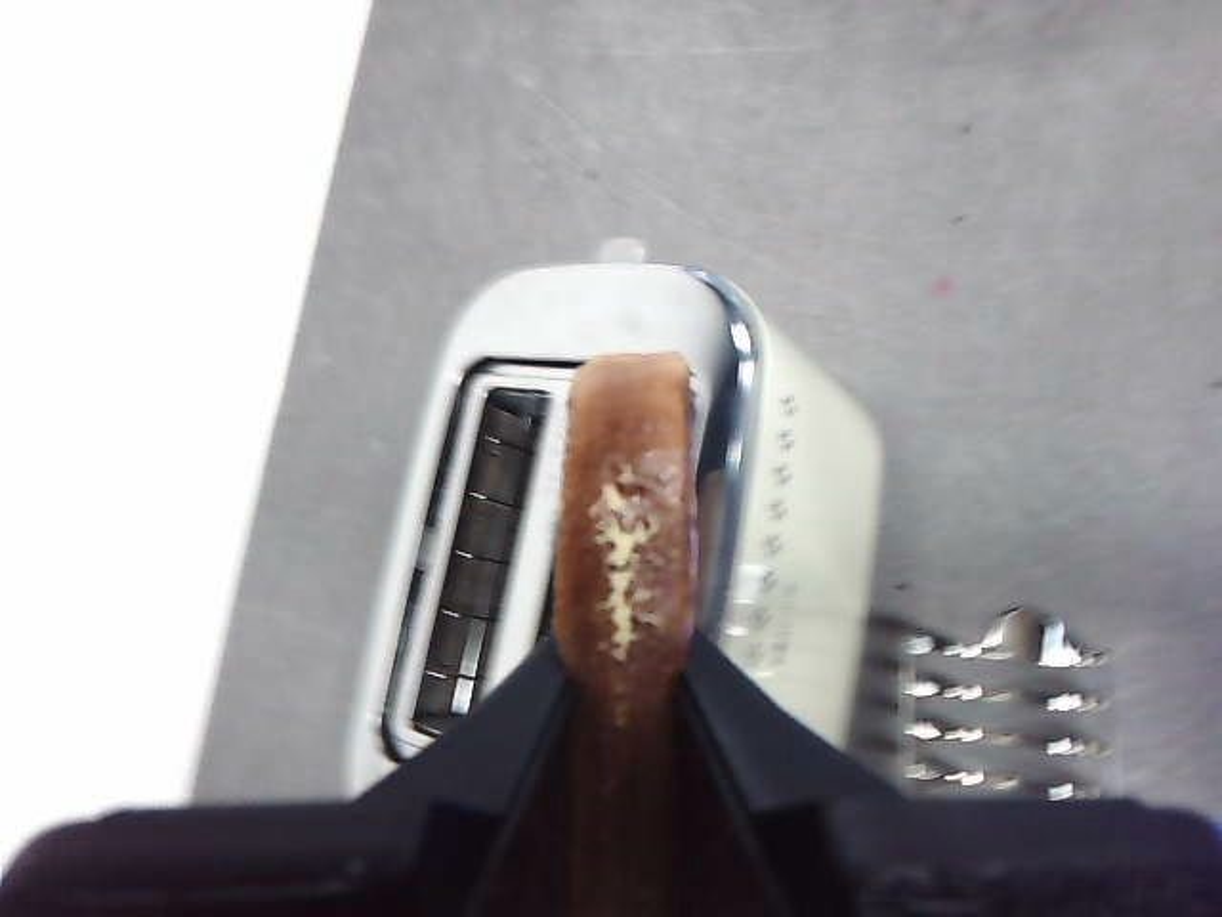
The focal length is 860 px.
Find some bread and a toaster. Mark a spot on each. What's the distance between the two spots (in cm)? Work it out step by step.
Bread: pixel (625, 539), depth ≈ 10.1 cm
Toaster: pixel (787, 447), depth ≈ 32.7 cm
Offset in the image plane ≈ 6.3 cm
Depth offset = 32.7 − 10.1 = 22.6 cm
Distance = √(offset in the image plane² + depth offset²) = √(6.3² + 22.6²) = 23.5 cm
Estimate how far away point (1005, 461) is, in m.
0.42
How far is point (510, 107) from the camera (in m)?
0.66
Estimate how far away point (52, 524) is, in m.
0.59
